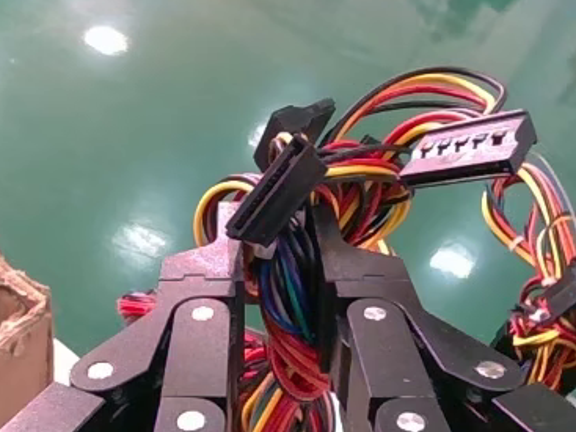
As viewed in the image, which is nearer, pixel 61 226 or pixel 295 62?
pixel 61 226

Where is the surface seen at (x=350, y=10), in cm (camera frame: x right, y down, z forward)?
(29.3, -98.3, 330.8)

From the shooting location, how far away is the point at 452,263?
2.090 m

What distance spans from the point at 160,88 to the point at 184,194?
20.54 inches

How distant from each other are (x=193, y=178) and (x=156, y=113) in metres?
0.317

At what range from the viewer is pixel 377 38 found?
10.408ft

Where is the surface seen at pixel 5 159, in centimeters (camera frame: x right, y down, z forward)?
(-78.6, -15.7, 184.4)

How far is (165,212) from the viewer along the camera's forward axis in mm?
1919

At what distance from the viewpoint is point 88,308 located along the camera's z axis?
5.247 feet

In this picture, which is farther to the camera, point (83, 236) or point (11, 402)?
point (83, 236)

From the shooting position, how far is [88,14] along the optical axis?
8.295 ft

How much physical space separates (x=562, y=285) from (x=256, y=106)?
2.174m

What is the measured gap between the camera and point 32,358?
1.203 ft

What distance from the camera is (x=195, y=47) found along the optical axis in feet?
8.557

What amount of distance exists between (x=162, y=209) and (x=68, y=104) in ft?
1.674

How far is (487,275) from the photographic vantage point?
2093 millimetres

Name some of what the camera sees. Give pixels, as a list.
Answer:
- wires (270, 366)
